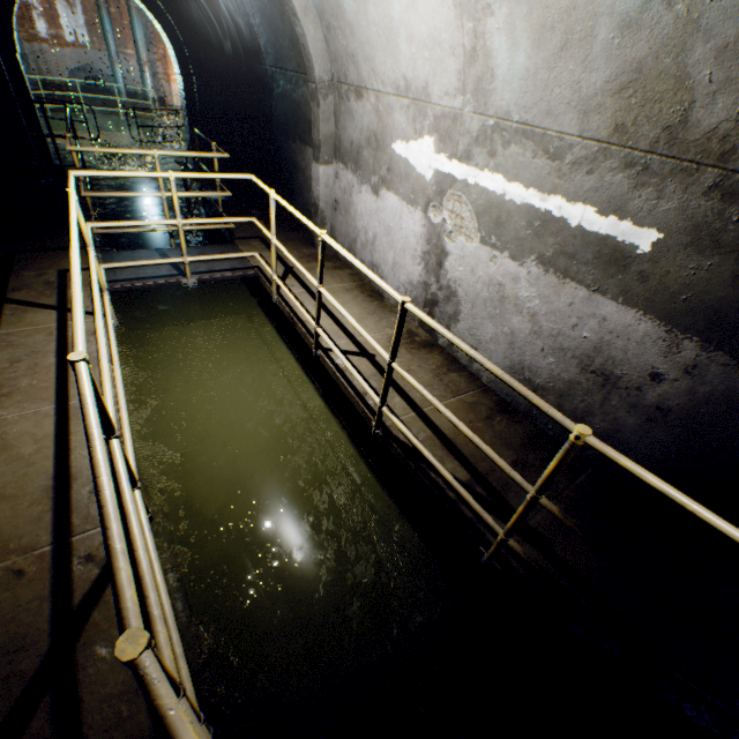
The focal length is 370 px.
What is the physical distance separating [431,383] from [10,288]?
186 inches

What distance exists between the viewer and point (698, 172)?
2.08 meters

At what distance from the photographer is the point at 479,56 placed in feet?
9.31

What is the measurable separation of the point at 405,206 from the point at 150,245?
19.7 feet

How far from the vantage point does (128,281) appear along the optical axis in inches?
180

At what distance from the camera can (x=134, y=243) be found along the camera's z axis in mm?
7633

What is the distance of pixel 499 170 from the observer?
313 centimetres

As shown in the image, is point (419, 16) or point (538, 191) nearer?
point (538, 191)

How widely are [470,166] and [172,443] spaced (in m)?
4.07

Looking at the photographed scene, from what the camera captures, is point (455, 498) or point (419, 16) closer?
point (455, 498)

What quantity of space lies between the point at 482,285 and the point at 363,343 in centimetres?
141

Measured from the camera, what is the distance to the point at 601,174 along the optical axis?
249 cm

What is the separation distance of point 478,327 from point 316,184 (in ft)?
11.5

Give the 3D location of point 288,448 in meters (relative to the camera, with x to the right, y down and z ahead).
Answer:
(-0.91, 0.88, 4.13)

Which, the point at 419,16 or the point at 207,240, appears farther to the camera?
the point at 207,240

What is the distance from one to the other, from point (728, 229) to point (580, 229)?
0.83m

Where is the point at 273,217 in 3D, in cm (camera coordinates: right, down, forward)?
(-109, -171, 417)

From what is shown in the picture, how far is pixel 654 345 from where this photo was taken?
2.57m

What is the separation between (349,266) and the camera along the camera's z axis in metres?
5.80

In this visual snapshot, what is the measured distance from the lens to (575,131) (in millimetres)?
2506

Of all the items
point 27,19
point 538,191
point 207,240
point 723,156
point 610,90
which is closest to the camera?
point 723,156

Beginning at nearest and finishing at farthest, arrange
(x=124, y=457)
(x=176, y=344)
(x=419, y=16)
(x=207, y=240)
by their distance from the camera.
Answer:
(x=124, y=457) → (x=419, y=16) → (x=176, y=344) → (x=207, y=240)

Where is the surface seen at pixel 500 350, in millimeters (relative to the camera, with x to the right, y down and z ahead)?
(1294, -188, 3648)
